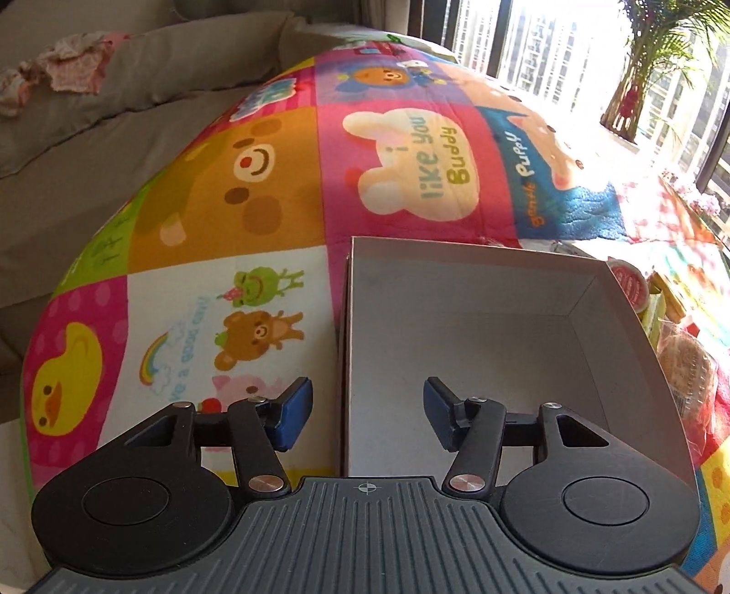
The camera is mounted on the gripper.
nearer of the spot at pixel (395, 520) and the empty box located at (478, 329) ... The spot at pixel (395, 520)
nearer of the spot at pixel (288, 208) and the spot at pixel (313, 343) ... The spot at pixel (313, 343)
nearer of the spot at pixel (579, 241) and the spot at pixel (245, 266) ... The spot at pixel (245, 266)
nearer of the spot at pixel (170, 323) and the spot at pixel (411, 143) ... The spot at pixel (170, 323)
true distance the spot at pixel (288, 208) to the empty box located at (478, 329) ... 197 millimeters
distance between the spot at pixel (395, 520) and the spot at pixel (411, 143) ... 348 millimeters
